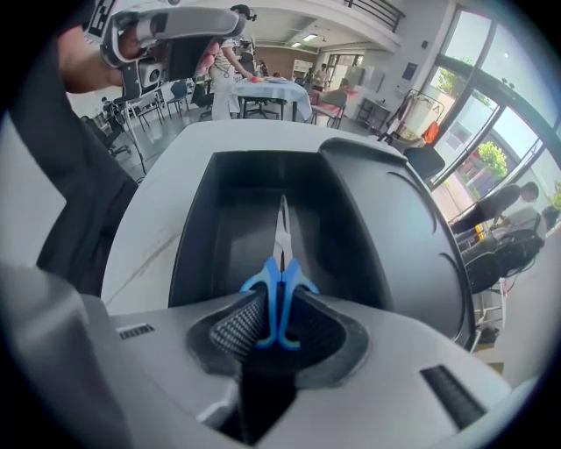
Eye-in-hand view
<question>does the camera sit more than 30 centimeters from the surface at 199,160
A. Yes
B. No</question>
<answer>B.</answer>
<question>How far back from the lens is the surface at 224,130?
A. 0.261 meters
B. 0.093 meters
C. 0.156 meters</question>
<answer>A.</answer>
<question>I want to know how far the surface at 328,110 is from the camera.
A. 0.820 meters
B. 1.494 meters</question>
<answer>B.</answer>
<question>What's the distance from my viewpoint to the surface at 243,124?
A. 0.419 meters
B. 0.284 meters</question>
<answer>B.</answer>
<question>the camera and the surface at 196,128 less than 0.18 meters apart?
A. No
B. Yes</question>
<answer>A.</answer>
